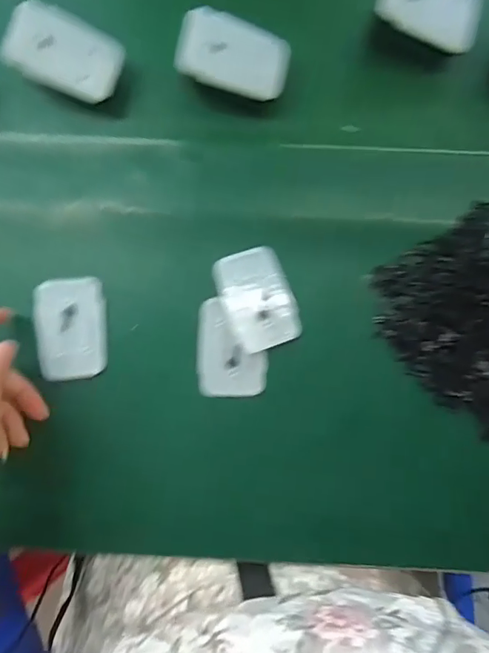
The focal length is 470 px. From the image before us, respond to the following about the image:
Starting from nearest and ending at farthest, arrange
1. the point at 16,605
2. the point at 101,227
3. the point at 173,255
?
the point at 101,227
the point at 173,255
the point at 16,605

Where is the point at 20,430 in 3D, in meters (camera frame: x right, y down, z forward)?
(-0.154, 0.071, 0.320)

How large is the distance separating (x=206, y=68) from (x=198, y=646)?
0.332 metres

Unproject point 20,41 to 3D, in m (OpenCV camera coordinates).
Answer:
(-0.148, -0.188, 0.308)

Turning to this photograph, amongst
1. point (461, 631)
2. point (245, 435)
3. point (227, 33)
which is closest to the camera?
point (461, 631)

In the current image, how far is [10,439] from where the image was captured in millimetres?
315

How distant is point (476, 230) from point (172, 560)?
0.326 m

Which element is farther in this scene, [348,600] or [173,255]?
[173,255]

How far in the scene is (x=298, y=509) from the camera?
0.430 meters

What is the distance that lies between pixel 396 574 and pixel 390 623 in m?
0.158

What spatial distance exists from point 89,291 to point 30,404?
88 millimetres

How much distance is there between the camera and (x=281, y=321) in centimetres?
33.0

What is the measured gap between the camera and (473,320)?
1.073 ft

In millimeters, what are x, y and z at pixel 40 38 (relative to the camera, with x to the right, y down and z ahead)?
(-137, -192, 312)

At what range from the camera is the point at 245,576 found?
1.072 ft

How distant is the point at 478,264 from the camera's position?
325 mm

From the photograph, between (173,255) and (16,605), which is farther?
(16,605)

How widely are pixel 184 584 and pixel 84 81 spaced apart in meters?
0.355

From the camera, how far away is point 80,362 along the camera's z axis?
33.2 cm

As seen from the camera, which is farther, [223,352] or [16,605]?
[16,605]

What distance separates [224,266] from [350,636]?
22.4 cm

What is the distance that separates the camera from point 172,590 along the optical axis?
33.0 cm

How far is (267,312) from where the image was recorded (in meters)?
0.329
